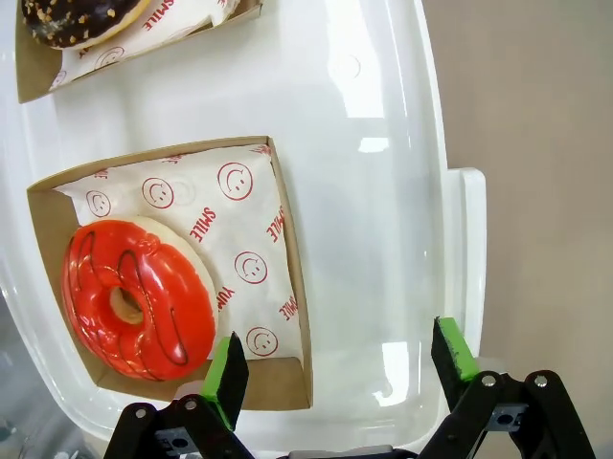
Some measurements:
Give me the depth of the point at (9, 309). Measure in centimeters. 19.1cm
Give me the depth of the point at (417, 182). Measure in centimeters. 14.7cm
Give me the depth of the point at (163, 207). Measure in centimeters. 16.4cm
Give me the depth of the point at (355, 381). Measure in centimeters. 18.5cm
Give me the depth of the point at (476, 127). Measure in centimeters. 14.5cm
Give me the depth of the point at (72, 288). Measure in centimeters. 14.9cm
Where along the depth axis is the point at (520, 338), counting from the camera? Measure in centimeters. 17.4cm
